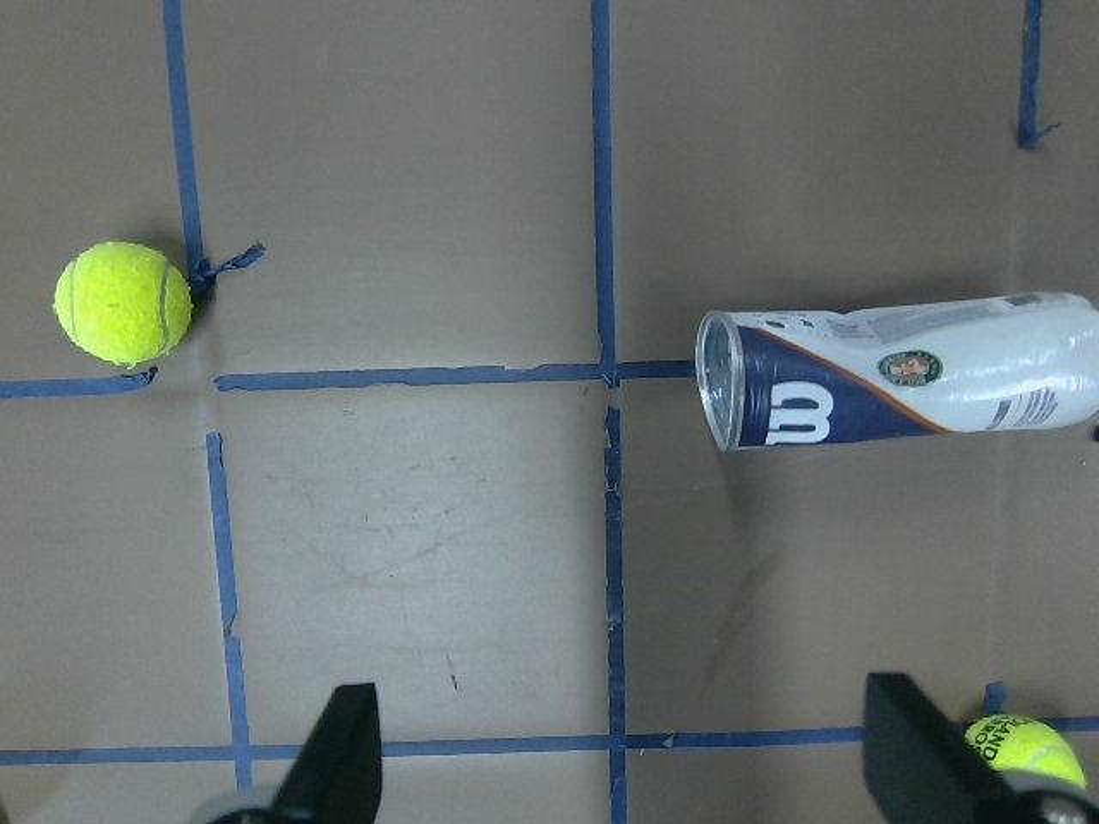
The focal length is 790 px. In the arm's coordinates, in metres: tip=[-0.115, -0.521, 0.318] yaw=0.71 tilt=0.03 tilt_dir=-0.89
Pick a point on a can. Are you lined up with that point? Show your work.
Can: pixel (787, 378)
Going straight down, the gripper lands at: (575, 436)
Error right in the image ≈ 0.102 m
Error up in the image ≈ 0.042 m
Image right, in the arm's axes = (cos(yaw), sin(yaw)) = (cos(0.71), sin(0.71)) = (0.758, 0.652)
Image up, in the arm's axes = (-sin(yaw), cos(yaw)) = (-0.652, 0.758)
Move = error right × image right + error up × image up = 0.102 × (0.758, 0.652) + 0.042 × (-0.652, 0.758) = (0.050, 0.098) m
Target = tip + move = (-0.115, -0.521) + (0.050, 0.098) = (-0.065, -0.423) m
Distance to move = √(0.050² + 0.098²) = 0.110 m
Lined up (within 0.02 m)? 0.110 ≥ 0.02, so no
